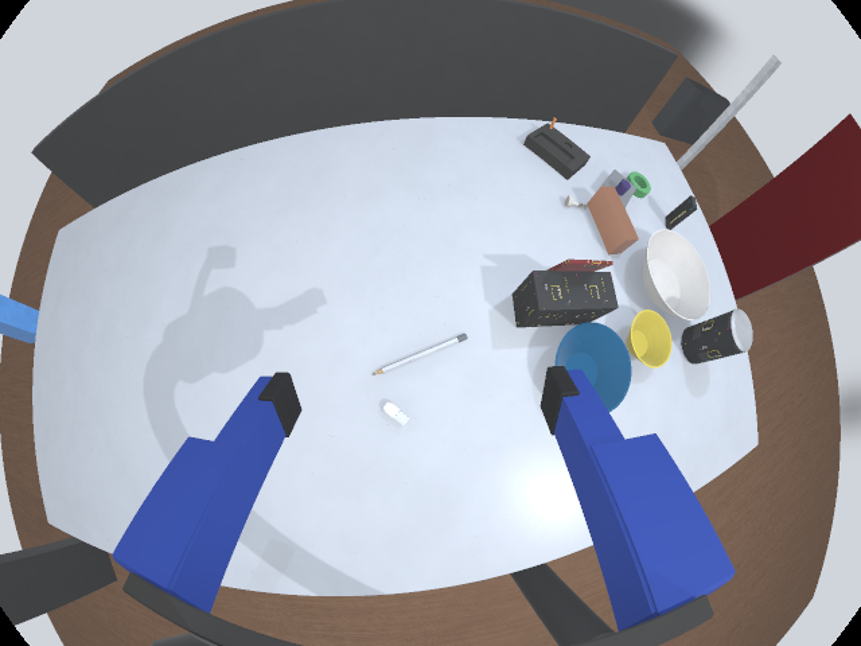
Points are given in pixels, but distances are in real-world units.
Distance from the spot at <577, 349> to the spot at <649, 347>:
5.3 inches
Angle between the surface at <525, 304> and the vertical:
0 degrees
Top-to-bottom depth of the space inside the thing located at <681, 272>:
2.0 inches
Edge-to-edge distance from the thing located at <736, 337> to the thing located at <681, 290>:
0.4 inches
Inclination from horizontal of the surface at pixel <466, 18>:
90 degrees
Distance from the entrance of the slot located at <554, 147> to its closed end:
0.3 inches
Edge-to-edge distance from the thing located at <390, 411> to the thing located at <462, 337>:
1.3 inches
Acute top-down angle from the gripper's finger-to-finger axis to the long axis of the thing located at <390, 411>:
39 degrees
